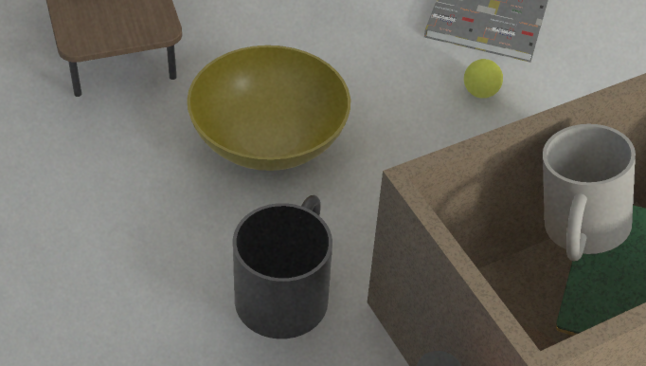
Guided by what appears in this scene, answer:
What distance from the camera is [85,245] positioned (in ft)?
3.27

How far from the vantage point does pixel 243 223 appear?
91.7cm

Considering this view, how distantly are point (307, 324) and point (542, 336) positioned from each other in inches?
7.85

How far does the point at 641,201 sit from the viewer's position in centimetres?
104.6

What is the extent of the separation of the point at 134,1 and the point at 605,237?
530 mm

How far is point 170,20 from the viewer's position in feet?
3.61

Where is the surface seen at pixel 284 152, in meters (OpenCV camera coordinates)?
(-0.037, -0.030, 1.076)

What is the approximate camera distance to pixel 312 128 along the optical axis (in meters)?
1.10

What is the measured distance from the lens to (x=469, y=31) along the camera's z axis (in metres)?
1.19

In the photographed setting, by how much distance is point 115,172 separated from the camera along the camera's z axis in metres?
1.05

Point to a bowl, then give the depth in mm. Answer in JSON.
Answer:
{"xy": [268, 106], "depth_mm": 1115}

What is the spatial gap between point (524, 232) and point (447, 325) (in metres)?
0.19

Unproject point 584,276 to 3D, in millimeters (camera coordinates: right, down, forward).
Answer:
(214, 76, 908)

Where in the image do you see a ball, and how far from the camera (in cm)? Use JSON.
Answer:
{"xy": [483, 78], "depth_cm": 111.4}

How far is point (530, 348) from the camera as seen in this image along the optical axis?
0.74 meters

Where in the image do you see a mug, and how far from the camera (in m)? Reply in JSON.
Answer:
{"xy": [588, 201], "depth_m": 0.840}

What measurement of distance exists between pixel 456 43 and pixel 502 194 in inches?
12.51
